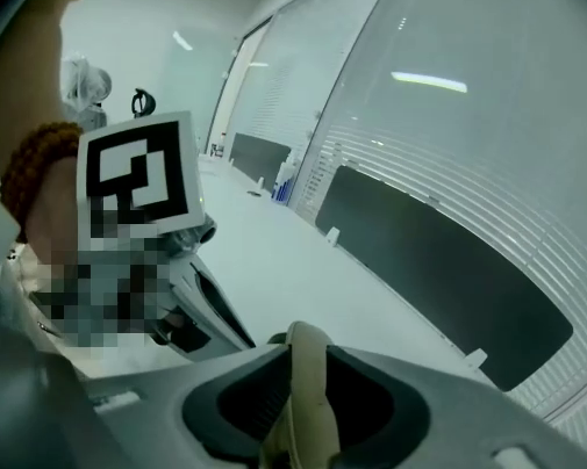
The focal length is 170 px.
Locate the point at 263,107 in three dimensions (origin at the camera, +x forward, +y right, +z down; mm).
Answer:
(1077, -214, -867)

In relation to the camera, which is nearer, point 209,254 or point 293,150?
point 209,254

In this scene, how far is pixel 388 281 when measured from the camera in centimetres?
44.6

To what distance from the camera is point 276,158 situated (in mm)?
890

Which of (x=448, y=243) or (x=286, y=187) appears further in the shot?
(x=286, y=187)

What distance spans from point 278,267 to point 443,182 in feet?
1.583

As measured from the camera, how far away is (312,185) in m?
0.742

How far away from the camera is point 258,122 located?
110.5cm

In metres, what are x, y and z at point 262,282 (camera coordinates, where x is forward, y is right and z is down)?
(0.331, -0.062, 0.093)

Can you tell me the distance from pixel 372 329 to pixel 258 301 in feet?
0.758

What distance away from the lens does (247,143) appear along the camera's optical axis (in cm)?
117.6

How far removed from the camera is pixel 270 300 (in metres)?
0.297

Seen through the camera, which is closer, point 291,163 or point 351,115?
point 351,115

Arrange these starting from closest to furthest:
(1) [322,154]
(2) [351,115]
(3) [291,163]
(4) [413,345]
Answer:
(4) [413,345] < (2) [351,115] < (1) [322,154] < (3) [291,163]

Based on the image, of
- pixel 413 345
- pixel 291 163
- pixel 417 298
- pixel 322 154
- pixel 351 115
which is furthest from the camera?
pixel 291 163

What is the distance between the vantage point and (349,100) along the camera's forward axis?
1.949 ft

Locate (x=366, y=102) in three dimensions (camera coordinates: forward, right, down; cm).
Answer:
(53.9, 25.3, -48.9)

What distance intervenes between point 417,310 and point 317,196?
21.34 inches

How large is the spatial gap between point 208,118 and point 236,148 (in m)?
1.487

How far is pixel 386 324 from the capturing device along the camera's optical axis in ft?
1.043

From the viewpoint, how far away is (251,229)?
20.30 inches

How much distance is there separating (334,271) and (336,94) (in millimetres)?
723

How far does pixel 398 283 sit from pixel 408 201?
0.229m
